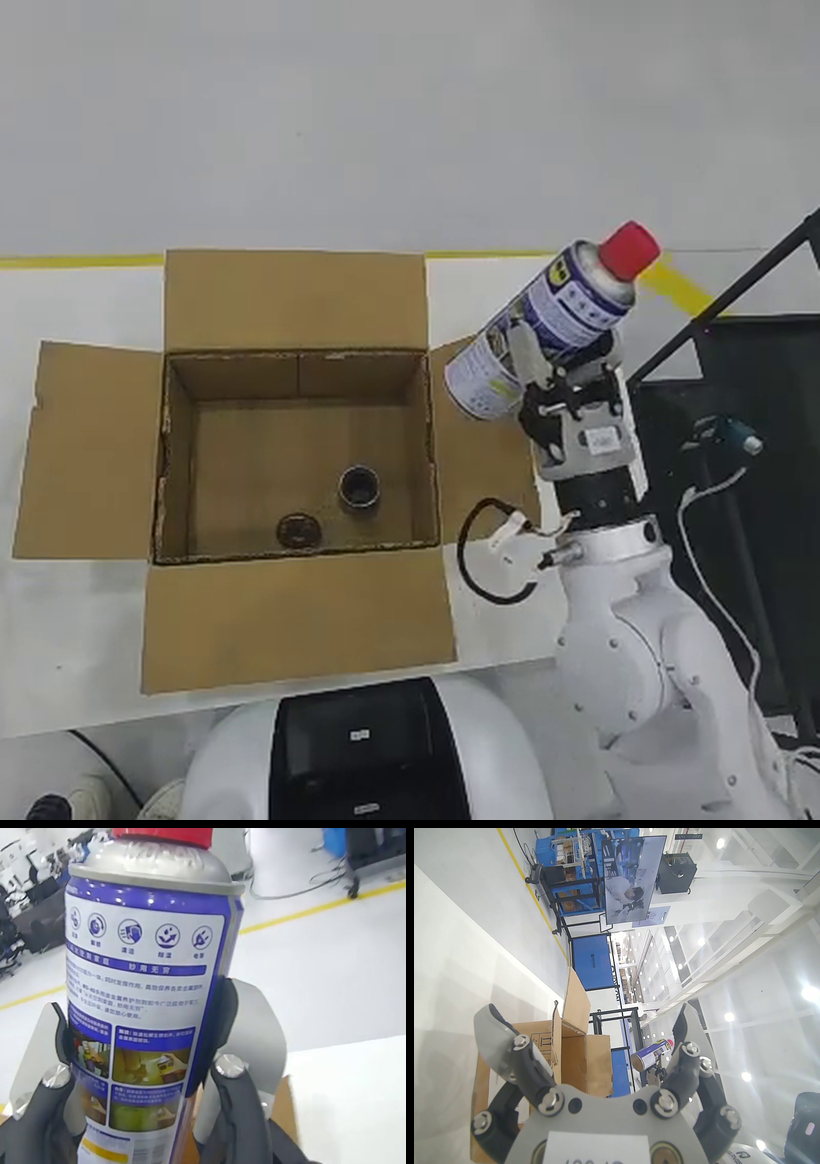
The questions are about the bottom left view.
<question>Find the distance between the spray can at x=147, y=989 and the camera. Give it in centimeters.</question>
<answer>8.4cm.</answer>
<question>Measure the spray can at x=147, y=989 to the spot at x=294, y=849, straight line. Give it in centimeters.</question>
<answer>403.0cm.</answer>
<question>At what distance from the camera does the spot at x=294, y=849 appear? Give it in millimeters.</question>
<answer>3565mm.</answer>
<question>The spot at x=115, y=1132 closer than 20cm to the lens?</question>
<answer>Yes.</answer>
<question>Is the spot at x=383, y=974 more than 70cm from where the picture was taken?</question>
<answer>Yes.</answer>
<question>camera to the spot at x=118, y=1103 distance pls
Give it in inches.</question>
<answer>3.9in.</answer>
